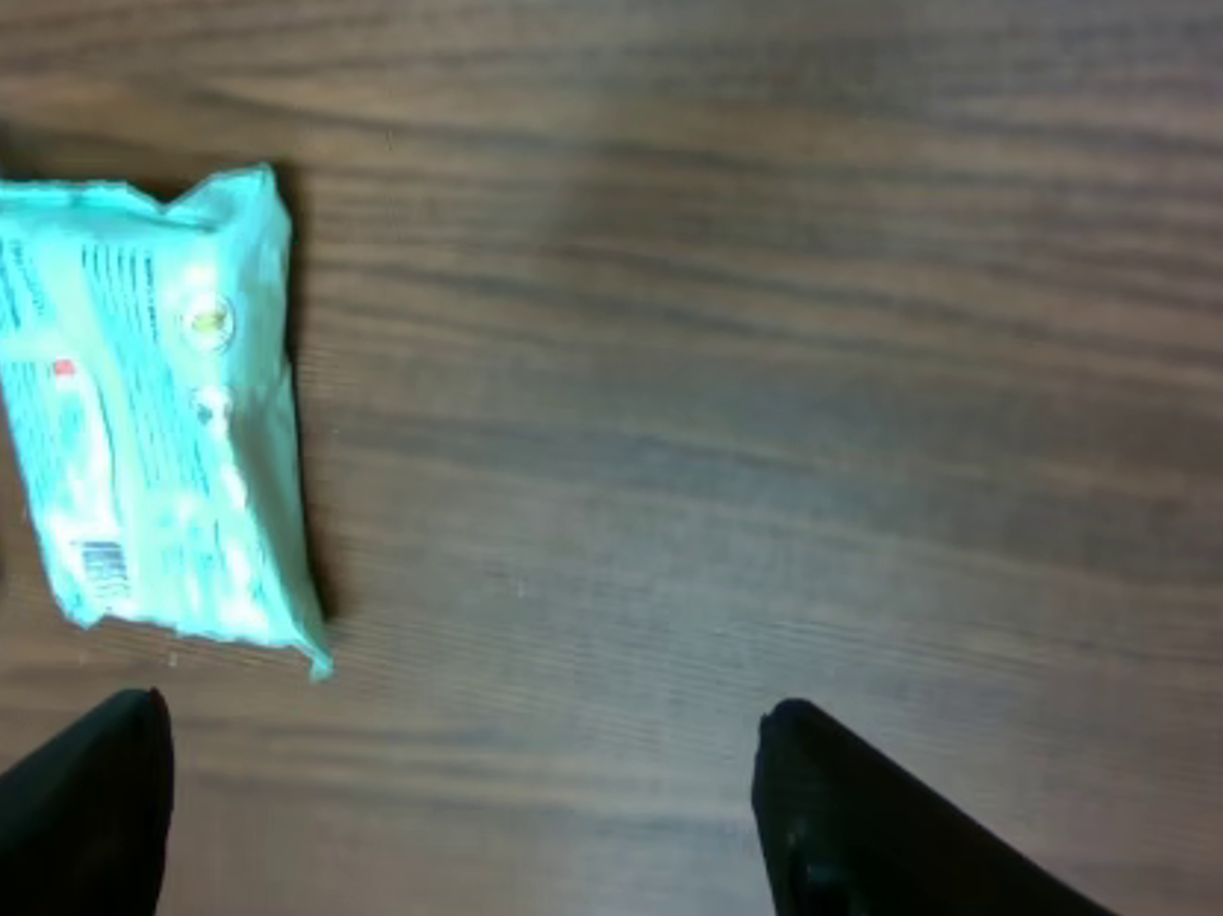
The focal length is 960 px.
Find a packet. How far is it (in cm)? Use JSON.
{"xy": [131, 284], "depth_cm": 19.4}
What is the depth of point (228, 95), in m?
0.201
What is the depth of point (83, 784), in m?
0.074
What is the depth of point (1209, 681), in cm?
19.2
